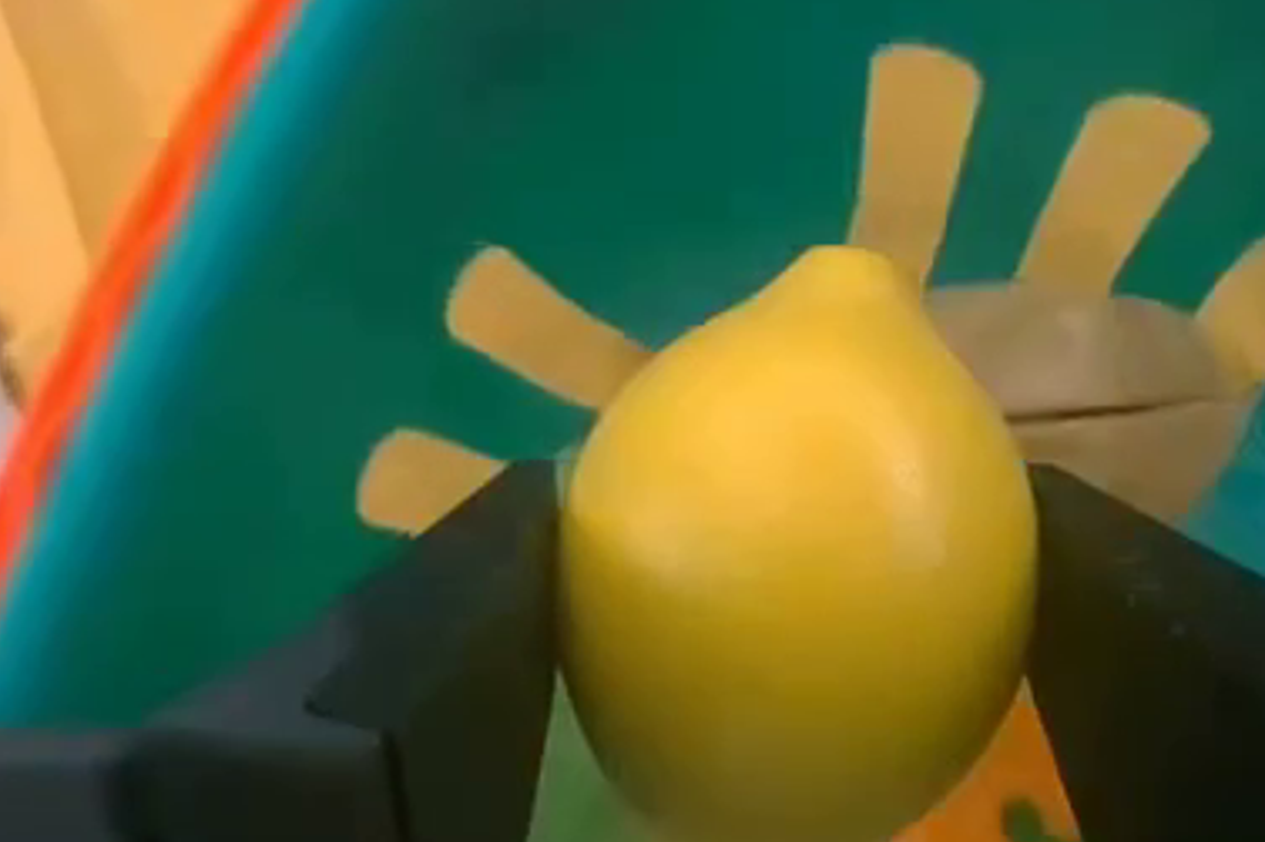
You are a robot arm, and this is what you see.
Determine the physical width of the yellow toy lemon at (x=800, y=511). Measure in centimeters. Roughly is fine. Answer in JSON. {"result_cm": 4}
